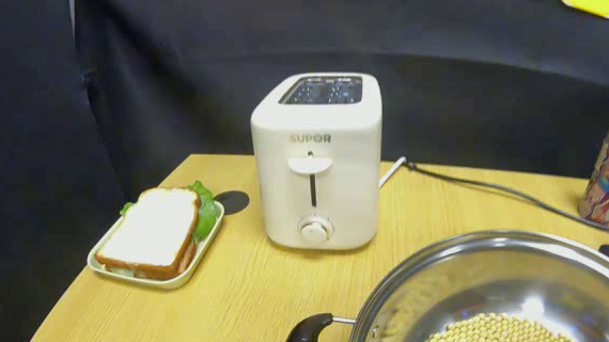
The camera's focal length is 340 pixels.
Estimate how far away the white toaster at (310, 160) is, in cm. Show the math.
Actual size ≈ 10.6 cm
Opposite edges: (256, 160), (380, 160)
Apparent size = 380 - 256 = 124 px
Distance = focal length × actual size / apparent size = 340 × 10.6 / 124 = 29.1 cm
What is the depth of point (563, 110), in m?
0.536
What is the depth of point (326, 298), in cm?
29.2
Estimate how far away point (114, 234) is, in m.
0.295
